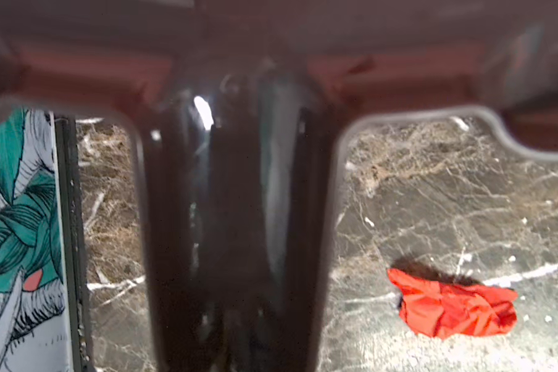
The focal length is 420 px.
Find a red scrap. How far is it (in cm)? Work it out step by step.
Location: (443, 309)
Edges: (445, 338), (454, 285)
Size in the image = √((454 - 445)² + (338 - 285)²) = 54 px
Actual size ≈ 4.5 cm
Depth = focal length · actual size / size in the image = 420 · 4.5 / 54 = 35.0 cm
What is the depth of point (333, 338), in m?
0.39
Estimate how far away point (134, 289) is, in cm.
42.7
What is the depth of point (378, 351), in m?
0.38
